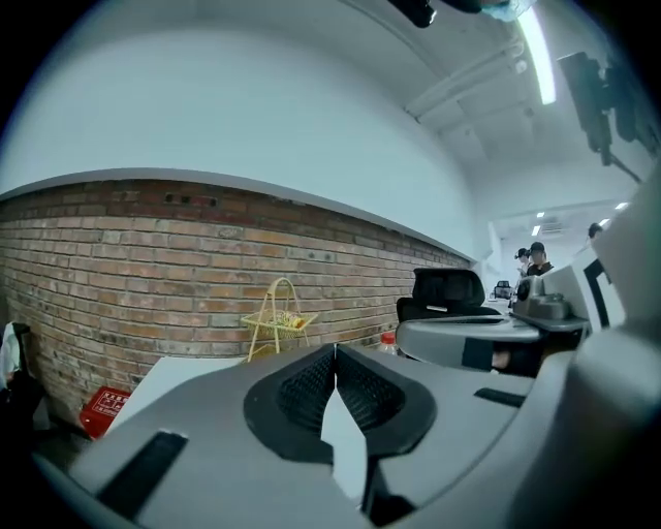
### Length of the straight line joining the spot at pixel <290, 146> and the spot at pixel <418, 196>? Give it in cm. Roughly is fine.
about 90 cm

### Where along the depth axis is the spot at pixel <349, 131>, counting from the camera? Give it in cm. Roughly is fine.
about 68 cm

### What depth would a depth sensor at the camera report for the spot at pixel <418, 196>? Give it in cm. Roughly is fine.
about 98 cm

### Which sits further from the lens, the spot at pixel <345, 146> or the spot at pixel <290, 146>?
the spot at pixel <345, 146>

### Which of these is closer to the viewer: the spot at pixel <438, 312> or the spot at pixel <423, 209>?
the spot at pixel <438, 312>

